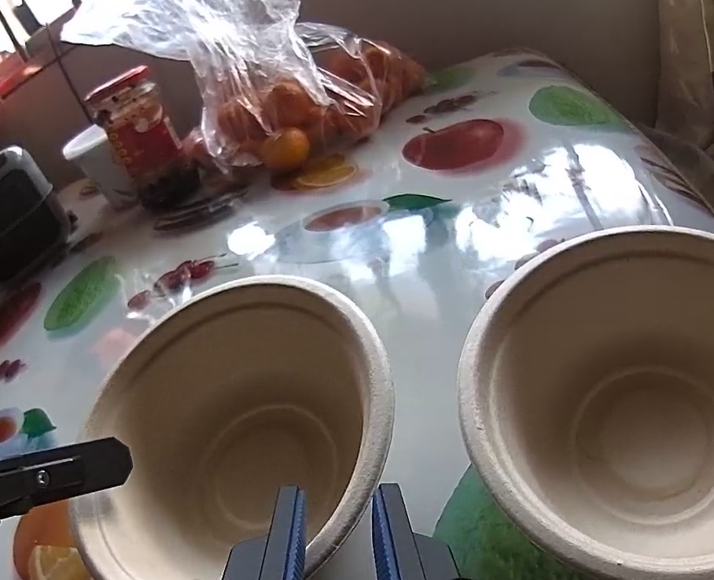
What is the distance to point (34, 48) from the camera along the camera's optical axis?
1.908 ft

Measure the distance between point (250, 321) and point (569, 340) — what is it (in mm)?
125

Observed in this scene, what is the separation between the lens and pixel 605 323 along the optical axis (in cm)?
16.9

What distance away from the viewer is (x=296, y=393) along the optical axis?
193 millimetres

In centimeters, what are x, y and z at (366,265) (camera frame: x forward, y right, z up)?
(27.9, 0.5, 1.4)

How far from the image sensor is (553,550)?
0.315ft

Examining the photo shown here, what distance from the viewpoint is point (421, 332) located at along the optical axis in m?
0.228

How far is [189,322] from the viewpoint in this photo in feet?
0.644

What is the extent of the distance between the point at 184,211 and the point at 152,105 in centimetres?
10.5

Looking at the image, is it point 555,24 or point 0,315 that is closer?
point 0,315

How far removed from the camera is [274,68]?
15.58 inches

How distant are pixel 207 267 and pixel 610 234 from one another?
0.841 feet

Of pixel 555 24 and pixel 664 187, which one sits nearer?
pixel 664 187

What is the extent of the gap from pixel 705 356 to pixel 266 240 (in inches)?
10.71

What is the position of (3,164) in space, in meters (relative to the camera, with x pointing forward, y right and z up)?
(0.383, -0.348, 0.144)

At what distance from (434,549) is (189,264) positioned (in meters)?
0.296

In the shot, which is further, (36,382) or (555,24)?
(555,24)

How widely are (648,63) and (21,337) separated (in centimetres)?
78.3

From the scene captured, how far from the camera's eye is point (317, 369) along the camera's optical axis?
0.601 ft

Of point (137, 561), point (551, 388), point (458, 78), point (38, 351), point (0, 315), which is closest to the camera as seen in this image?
point (137, 561)

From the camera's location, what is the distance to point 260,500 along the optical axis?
0.175 meters

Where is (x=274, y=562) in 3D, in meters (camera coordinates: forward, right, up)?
(0.080, -0.016, -0.051)

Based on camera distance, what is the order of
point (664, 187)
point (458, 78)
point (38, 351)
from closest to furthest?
point (664, 187) → point (38, 351) → point (458, 78)
